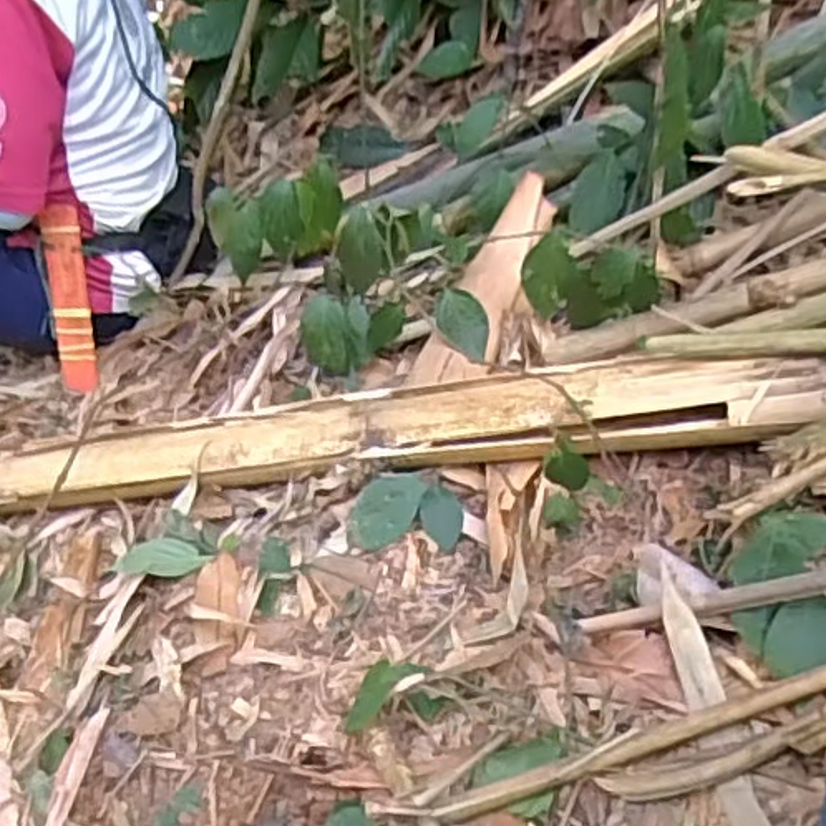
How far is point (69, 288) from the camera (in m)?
1.22
